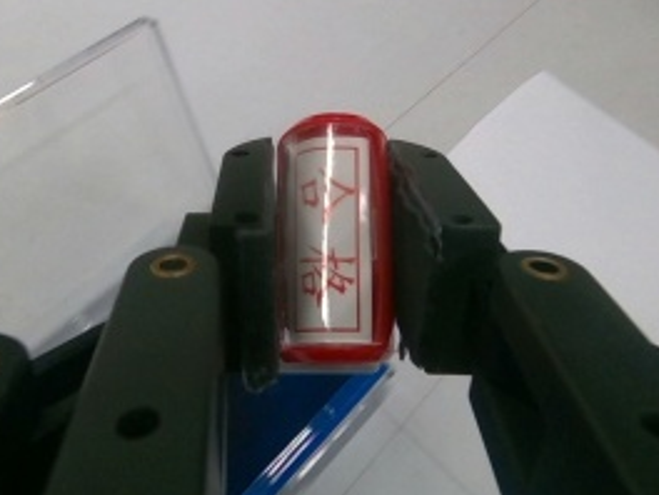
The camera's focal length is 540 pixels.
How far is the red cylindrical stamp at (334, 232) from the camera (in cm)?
10.2
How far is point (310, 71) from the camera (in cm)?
27.5
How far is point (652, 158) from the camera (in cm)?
26.5
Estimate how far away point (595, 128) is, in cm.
27.1
